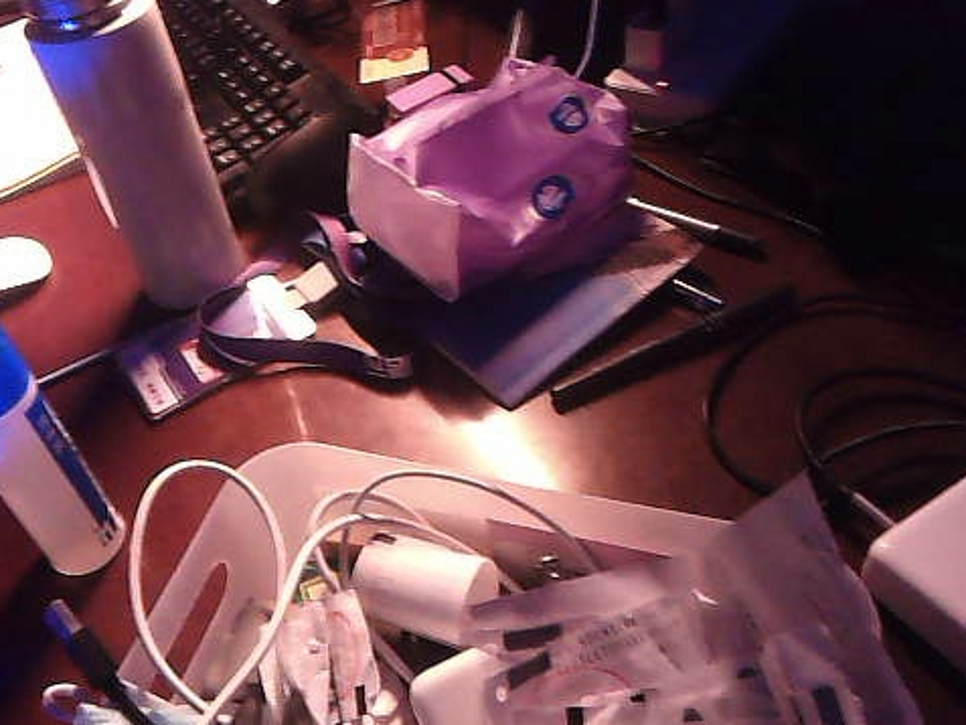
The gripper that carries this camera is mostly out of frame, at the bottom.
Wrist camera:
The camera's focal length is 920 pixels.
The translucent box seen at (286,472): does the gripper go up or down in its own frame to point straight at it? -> down
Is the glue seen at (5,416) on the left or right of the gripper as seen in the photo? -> left
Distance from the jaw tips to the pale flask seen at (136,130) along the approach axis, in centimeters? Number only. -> 39.8
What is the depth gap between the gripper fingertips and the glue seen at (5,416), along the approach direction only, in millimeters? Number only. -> 233
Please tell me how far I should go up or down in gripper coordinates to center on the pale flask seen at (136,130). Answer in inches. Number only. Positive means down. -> 2.8
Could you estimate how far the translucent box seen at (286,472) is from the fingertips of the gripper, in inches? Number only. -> 10.3
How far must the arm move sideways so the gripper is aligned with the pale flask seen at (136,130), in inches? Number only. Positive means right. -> -4.5
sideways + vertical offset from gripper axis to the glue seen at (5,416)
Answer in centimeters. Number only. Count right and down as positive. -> (-13.6, 13.2)
